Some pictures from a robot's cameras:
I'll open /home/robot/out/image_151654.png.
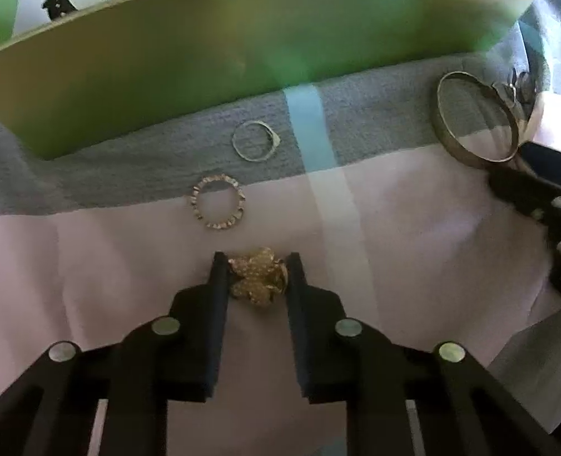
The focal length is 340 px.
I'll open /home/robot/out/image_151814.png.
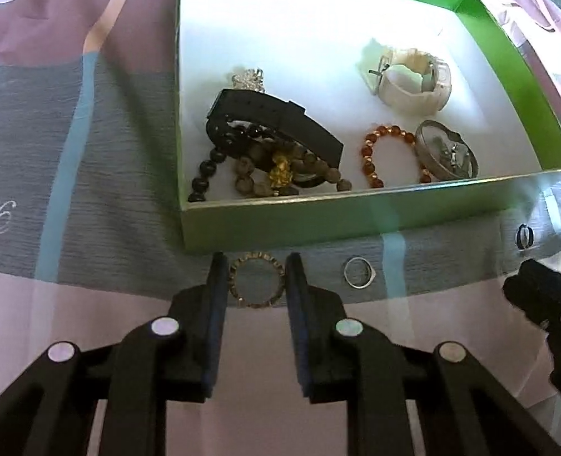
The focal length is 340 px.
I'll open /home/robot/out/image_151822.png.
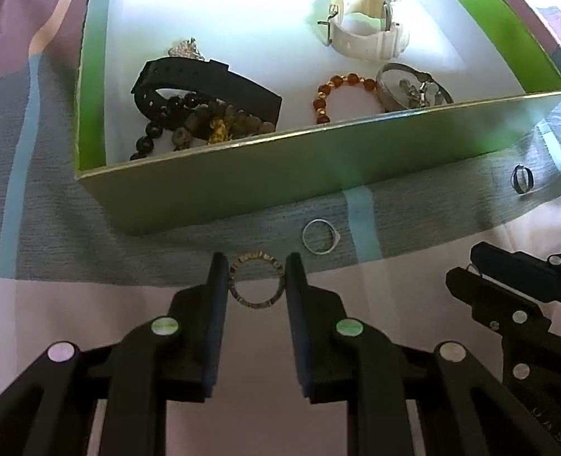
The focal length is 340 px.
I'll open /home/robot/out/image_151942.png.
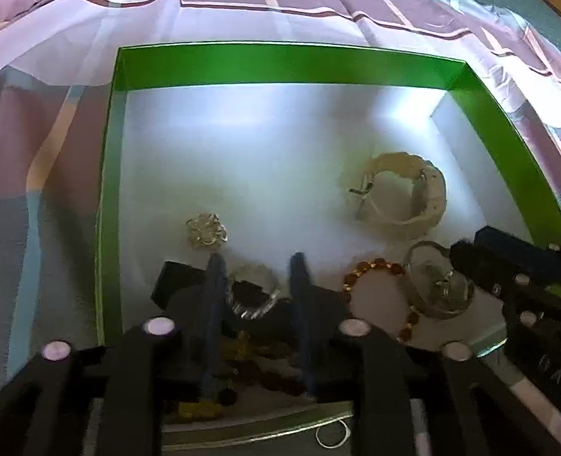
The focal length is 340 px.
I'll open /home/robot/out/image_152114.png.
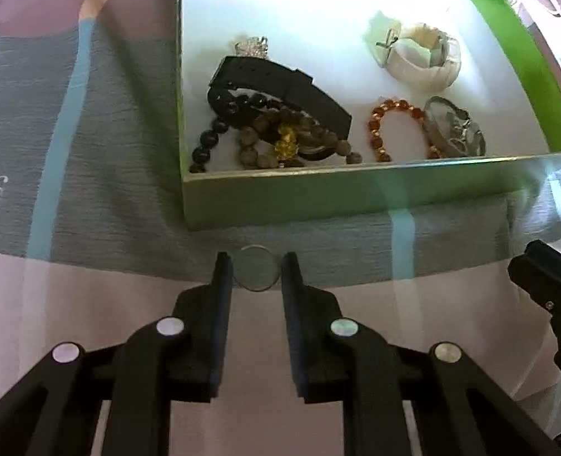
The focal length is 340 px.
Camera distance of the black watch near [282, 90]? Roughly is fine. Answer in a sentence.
The photo places the black watch near [282, 90] at a depth of 15 centimetres.

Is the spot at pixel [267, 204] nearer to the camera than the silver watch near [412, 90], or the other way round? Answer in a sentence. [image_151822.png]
Measured from the camera, the closer of the silver watch near [412, 90] and the spot at pixel [267, 204] is the spot at pixel [267, 204].

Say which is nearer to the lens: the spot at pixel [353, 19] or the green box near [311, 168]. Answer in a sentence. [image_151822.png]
Of the spot at pixel [353, 19] and the green box near [311, 168], the one in front from the camera's view is the green box near [311, 168].

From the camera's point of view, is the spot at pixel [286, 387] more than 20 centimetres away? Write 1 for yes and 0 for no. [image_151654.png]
0

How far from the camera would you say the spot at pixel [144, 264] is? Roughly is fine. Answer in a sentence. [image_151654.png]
The spot at pixel [144, 264] is at a depth of 13 centimetres.

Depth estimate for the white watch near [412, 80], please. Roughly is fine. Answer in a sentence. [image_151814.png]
Looking through the camera, the white watch near [412, 80] is about 26 centimetres away.

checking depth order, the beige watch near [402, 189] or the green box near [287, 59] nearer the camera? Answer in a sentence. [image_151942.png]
Between the beige watch near [402, 189] and the green box near [287, 59], the one more in the foreground is the green box.

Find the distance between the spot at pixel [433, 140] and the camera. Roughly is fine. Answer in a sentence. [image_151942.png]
The camera is separated from the spot at pixel [433, 140] by 28 centimetres.

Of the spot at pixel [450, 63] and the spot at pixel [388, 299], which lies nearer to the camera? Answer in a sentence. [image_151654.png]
The spot at pixel [450, 63] and the spot at pixel [388, 299] differ in depth, and the closer of them is the spot at pixel [388, 299].

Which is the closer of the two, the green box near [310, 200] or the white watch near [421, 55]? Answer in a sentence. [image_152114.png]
Depth-wise, of the green box near [310, 200] and the white watch near [421, 55], the nearer is the green box.

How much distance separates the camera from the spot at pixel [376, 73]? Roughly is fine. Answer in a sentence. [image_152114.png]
By my estimate, the spot at pixel [376, 73] is 23 centimetres from the camera.

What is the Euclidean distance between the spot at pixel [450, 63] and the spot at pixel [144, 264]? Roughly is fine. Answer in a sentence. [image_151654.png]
Measured point to point, the spot at pixel [450, 63] and the spot at pixel [144, 264] are 19 centimetres apart.

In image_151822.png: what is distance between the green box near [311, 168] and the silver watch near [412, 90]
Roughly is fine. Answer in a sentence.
The distance of the green box near [311, 168] from the silver watch near [412, 90] is about 12 centimetres.

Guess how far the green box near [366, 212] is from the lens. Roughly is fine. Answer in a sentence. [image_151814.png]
The distance between the lens and the green box near [366, 212] is 15 centimetres.

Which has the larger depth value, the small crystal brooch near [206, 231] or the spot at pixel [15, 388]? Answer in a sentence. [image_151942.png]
Looking at the small crystal brooch near [206, 231] and the spot at pixel [15, 388], the one further back is the small crystal brooch near [206, 231].

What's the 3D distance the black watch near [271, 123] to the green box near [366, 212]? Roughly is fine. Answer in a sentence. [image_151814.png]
Measured in 3D, the distance from the black watch near [271, 123] to the green box near [366, 212] is 6 centimetres.

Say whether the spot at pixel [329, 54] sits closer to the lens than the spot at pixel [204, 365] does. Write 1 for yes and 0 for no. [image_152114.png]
0

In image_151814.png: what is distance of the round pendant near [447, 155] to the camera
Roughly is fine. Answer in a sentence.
Relative to the camera, the round pendant near [447, 155] sits at a depth of 23 centimetres.

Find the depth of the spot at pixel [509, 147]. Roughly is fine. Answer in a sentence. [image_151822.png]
Seen from the camera, the spot at pixel [509, 147] lies at a depth of 21 centimetres.

